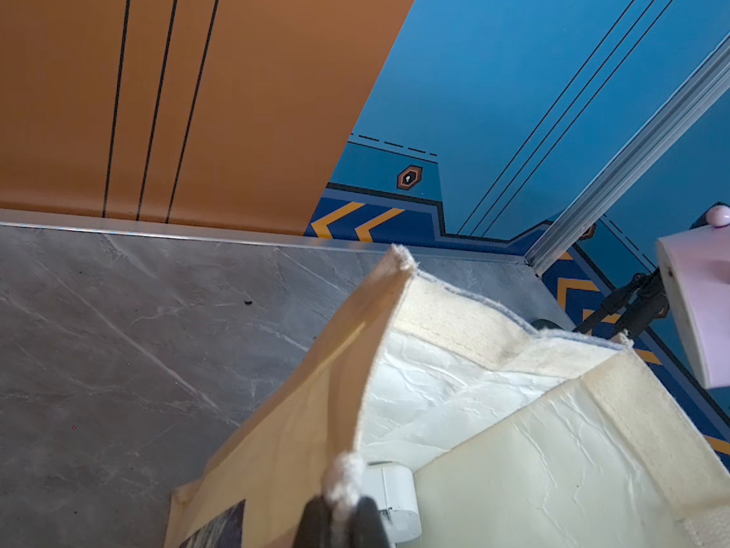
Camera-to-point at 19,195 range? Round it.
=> 18 inches
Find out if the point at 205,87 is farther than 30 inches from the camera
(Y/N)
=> N
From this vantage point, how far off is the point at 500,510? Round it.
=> 11 inches
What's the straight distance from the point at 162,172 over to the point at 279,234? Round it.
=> 7 inches
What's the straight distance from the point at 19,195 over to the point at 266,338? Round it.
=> 12 inches
